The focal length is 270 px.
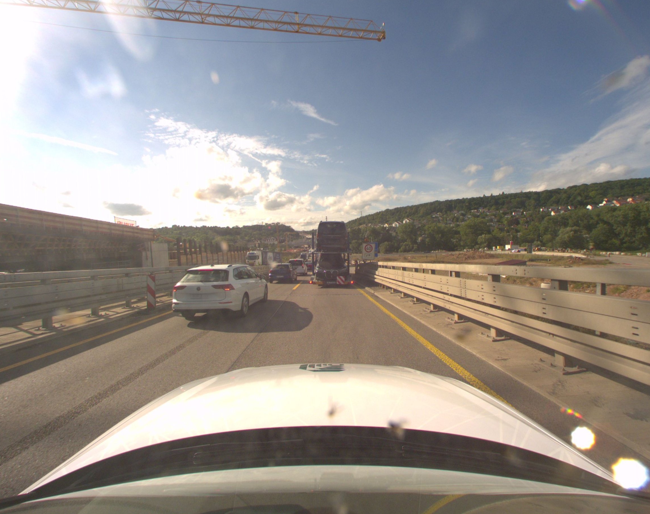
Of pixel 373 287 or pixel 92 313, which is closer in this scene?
pixel 92 313

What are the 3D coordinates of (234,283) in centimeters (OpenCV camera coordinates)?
(-233, 66, 693)

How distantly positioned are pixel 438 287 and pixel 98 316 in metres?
9.14

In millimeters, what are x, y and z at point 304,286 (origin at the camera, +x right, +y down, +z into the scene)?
(-1248, 1747, 16197)

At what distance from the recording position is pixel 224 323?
6508mm

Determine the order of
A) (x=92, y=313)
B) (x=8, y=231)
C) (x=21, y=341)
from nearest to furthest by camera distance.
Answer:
(x=21, y=341), (x=92, y=313), (x=8, y=231)

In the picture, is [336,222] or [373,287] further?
[336,222]

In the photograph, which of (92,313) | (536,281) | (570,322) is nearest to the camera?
(570,322)

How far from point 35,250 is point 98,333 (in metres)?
26.9

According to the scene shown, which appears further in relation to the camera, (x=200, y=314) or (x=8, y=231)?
(x=8, y=231)

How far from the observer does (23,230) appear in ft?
68.8

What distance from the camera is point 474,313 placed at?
524cm

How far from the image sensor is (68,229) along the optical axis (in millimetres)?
23930

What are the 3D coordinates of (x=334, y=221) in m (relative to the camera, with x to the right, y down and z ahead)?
(0.53, -1.95, 15.54)

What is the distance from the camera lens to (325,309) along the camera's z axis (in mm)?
8426

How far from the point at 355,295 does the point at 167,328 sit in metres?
7.43

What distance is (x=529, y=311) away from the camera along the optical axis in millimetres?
3907

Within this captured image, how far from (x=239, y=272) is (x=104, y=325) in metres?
3.49

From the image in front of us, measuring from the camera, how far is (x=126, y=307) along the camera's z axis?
8234 millimetres

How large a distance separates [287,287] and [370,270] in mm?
4994

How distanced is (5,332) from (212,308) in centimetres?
438

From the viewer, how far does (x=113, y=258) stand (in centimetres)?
3492

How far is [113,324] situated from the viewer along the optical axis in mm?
6771
